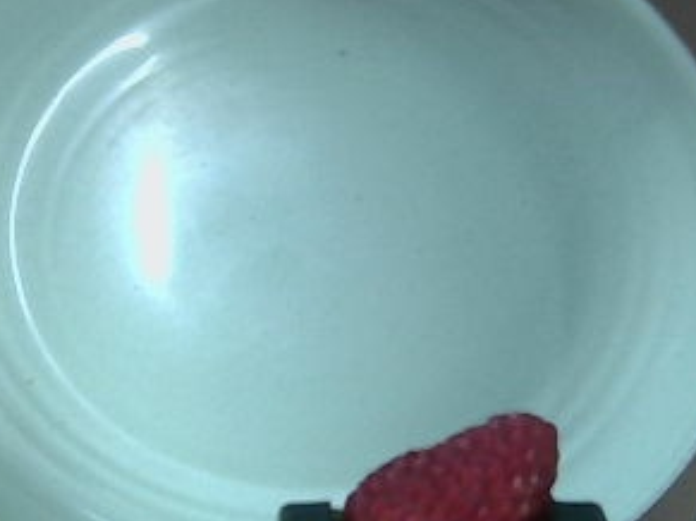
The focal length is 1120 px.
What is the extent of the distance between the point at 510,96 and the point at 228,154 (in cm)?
6.2

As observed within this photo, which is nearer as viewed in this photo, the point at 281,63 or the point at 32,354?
the point at 281,63

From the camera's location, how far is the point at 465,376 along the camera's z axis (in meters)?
0.275

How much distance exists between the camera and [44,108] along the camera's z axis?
235 millimetres

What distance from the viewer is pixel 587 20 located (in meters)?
0.219

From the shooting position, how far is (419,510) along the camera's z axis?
143 mm

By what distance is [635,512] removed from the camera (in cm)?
27.2

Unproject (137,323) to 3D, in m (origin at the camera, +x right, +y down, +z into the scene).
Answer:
(-0.050, 0.015, 0.267)

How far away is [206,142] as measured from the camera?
0.243 metres

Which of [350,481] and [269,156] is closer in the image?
[269,156]

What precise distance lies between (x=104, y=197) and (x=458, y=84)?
8.1 centimetres

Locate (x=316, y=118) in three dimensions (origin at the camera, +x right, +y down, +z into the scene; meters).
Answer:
(-0.007, -0.030, 0.241)

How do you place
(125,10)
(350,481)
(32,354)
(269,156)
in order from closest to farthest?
(125,10), (269,156), (32,354), (350,481)

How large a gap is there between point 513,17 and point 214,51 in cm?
6.1

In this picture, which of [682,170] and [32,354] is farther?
[32,354]

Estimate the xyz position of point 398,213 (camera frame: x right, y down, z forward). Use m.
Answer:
(0.011, -0.010, 0.253)

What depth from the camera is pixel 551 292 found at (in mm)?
263

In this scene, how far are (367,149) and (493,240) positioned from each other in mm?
37

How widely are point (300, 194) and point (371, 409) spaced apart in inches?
2.45

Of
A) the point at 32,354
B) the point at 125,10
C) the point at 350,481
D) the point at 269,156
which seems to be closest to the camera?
the point at 125,10

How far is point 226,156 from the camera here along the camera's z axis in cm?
24.5

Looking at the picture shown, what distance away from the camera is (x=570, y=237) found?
255mm

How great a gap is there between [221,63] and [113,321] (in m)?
0.071
